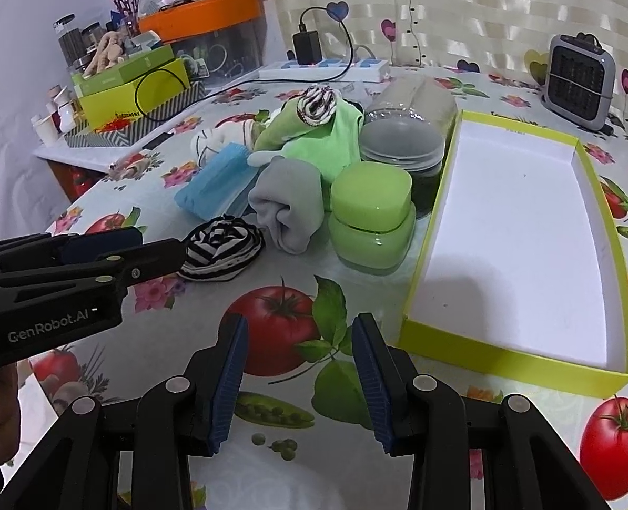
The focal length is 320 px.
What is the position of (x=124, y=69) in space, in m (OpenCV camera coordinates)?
(-0.362, -0.355, 0.467)

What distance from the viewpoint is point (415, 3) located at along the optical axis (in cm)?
44.7

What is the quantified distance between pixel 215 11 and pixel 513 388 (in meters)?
0.74

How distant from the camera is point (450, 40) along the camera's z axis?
484 mm

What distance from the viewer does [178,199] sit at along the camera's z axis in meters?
0.29

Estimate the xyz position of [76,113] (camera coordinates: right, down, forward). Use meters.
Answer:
(-0.631, -0.374, 0.628)

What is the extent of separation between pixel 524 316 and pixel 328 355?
5.10 inches

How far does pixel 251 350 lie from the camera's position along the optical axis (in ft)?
0.63

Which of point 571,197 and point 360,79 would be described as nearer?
point 571,197

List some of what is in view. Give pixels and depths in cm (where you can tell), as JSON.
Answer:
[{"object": "grey sock", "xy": [286, 203], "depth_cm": 21.0}, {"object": "green jar", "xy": [370, 224], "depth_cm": 18.7}, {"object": "small grey heater", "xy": [578, 80]}, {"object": "clear lidded container", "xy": [399, 145]}, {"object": "open yellow-green box", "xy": [517, 369], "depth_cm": 14.1}, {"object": "rolled black-and-white striped cloth", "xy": [223, 252], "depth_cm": 22.9}]

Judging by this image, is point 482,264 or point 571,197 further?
point 571,197

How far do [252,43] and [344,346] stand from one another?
77.8cm

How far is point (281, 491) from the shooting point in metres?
0.13

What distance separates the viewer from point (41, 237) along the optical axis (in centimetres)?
14.5

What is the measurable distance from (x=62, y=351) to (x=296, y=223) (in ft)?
0.73

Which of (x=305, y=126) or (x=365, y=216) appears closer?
(x=365, y=216)

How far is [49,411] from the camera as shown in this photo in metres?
0.16

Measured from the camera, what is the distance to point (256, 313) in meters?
0.21
